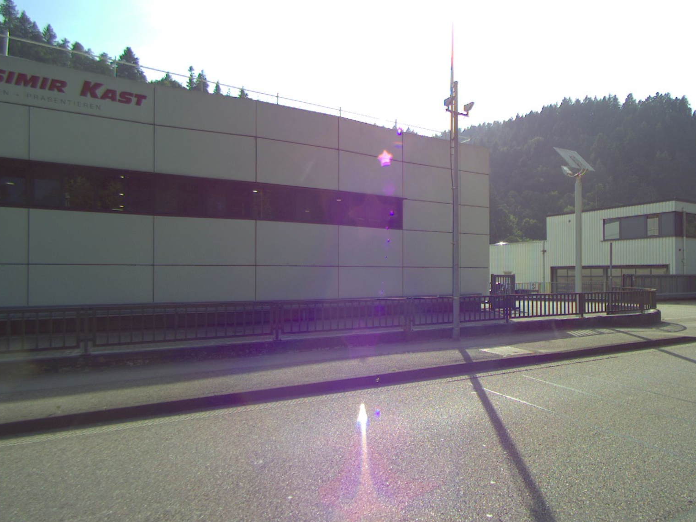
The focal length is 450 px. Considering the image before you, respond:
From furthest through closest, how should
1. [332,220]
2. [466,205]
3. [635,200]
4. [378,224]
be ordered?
[635,200], [466,205], [378,224], [332,220]

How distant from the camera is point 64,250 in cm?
1320

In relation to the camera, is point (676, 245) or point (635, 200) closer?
point (676, 245)

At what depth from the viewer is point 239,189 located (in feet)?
51.0

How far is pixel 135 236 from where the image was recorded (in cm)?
1398

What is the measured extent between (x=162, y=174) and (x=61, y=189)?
2.67 m

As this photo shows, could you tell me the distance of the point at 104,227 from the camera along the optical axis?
13.6 m

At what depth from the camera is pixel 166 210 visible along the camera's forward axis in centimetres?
1446

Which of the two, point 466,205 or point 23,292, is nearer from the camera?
point 23,292

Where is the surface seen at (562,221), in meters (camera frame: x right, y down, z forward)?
(17.34, -3.09, 35.01)

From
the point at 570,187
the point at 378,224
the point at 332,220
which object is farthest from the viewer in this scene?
the point at 378,224

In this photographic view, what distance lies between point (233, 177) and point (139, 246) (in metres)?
3.44

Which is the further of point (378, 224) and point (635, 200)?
point (635, 200)

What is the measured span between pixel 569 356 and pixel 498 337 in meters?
1.54

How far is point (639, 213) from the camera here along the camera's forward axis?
29.5 metres

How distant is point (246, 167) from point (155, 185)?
2.78m

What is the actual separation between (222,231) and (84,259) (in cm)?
380

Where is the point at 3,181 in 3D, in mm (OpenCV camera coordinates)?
(-9129, -2020, 12790)

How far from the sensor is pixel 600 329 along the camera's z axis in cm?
945

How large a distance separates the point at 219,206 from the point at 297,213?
2666 millimetres

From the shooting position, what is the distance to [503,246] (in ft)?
134

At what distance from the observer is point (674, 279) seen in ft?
89.5

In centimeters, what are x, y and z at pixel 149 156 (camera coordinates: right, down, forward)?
(-596, -301, 1413)
